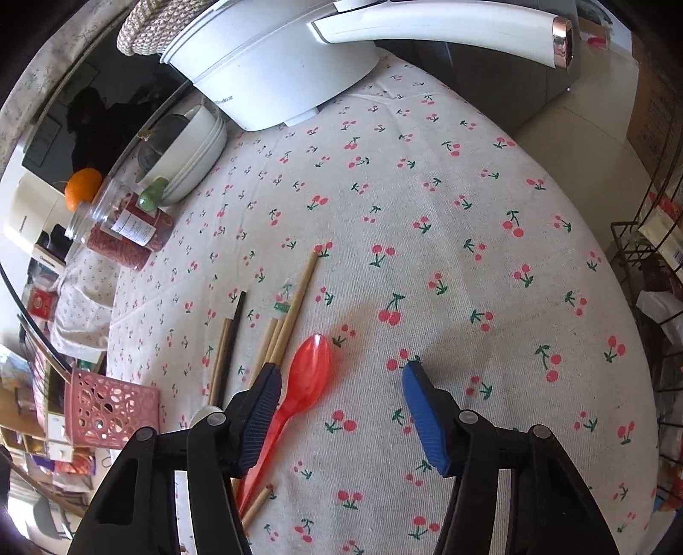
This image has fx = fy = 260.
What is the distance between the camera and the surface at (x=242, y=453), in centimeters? 6.6 centimeters
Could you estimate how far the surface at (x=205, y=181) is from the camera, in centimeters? 29.9 centimeters
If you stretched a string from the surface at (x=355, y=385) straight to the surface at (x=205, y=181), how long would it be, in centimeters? 33.1 centimeters
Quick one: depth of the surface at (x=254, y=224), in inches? 8.5 inches
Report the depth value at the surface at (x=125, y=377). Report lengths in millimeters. 254 millimeters
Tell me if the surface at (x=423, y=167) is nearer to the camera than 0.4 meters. yes
